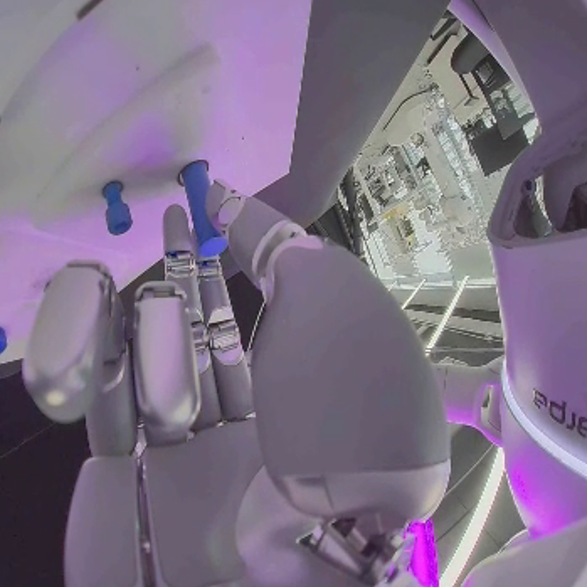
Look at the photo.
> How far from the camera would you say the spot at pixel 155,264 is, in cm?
22.0 centimeters
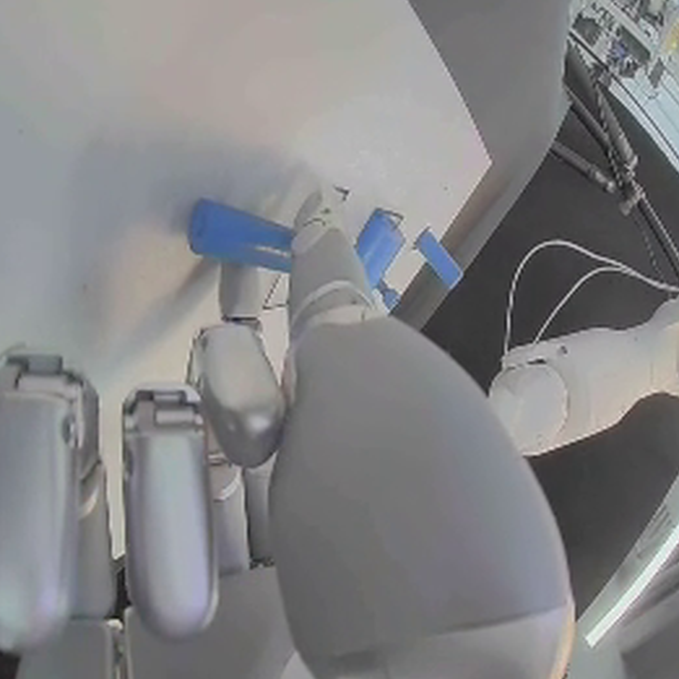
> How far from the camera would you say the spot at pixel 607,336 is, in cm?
39.9 centimeters
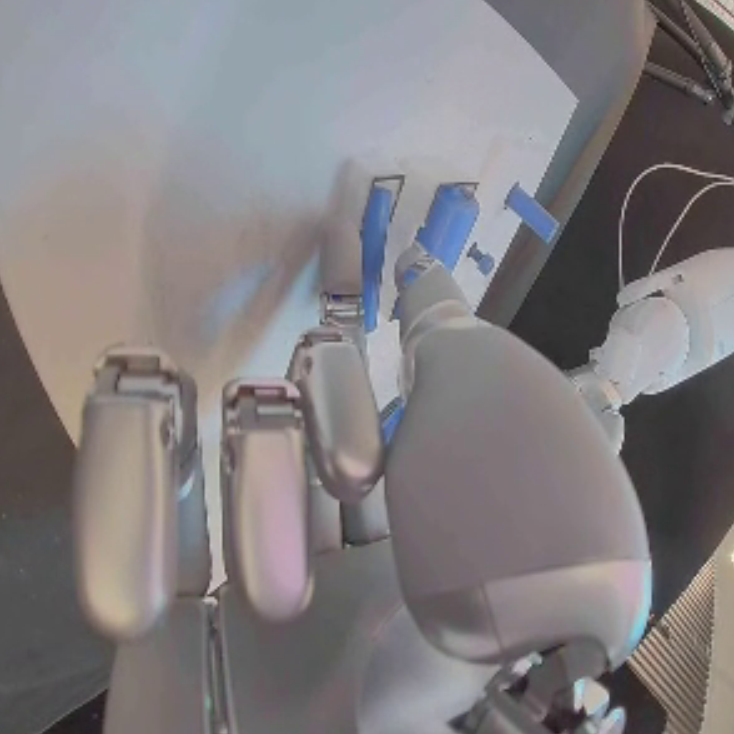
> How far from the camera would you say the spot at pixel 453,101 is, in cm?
13.1 centimeters
